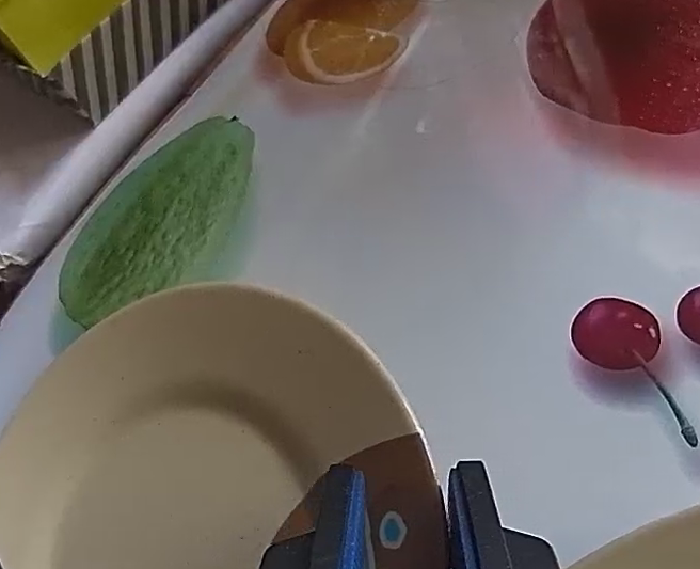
**Question:** please estimate depth for the surface at (646,133)
**Answer:** Approx. 16.6 centimeters

**Question:** closer one? the surface at (210,208) / the surface at (614,286)
**Answer:** The surface at (614,286)

**Question:** The surface at (250,128) is how far from the camera?
**Answer:** Approx. 22.8 centimeters

**Question:** Next, the distance between the surface at (210,208) and the surface at (566,99).
**Answer:** Approx. 11.9 centimeters

**Question:** How far from the camera would you say the surface at (379,263) is?
**Answer:** Approx. 17.8 centimeters

**Question:** What's the z-distance of the surface at (368,519) from the camera?
**Answer:** Approx. 12.3 centimeters

**Question:** Please determine how far apart the surface at (250,128) and the surface at (379,263) are.
**Answer:** Approx. 8.4 centimeters

**Question:** How much distance separates the camera from the surface at (566,99)?
**Answer:** Approx. 18.2 centimeters

